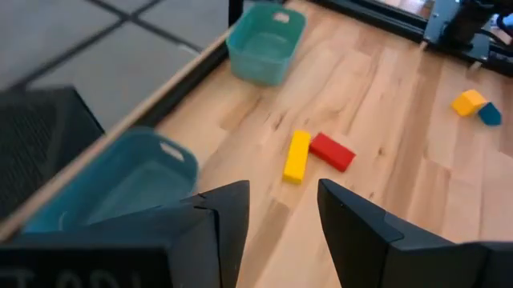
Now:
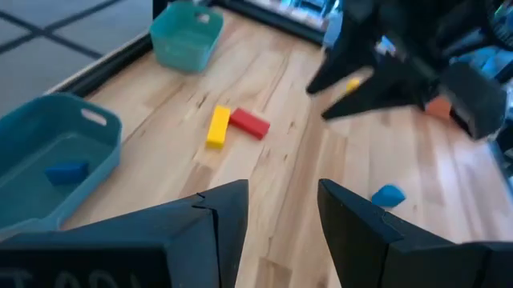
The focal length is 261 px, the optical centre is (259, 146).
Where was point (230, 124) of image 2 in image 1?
[310, 153]
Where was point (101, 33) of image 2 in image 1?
[177, 16]
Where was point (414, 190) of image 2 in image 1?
out of view
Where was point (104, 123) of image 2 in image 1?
[182, 159]
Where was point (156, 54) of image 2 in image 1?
[232, 66]
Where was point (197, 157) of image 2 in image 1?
[273, 192]
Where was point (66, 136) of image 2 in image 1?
[149, 165]
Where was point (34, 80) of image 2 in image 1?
[123, 65]
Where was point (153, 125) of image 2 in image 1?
[228, 151]
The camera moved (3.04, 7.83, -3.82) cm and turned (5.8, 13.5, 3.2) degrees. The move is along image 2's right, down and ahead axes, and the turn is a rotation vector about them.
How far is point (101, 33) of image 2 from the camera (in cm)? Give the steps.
Same point in image 1: (177, 16)
Lens distortion: small
Corrected for the turn = (177, 16) rotated by (-5.8, -13.5, -3.2) degrees = (101, 42)
Shift in y = 42 - 33 = 9 px, too small to triangulate
Depth ~ 187.2 cm
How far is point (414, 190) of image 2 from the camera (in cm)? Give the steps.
Same point in image 1: out of view, so can't triangulate
Depth ~ 42.3 cm
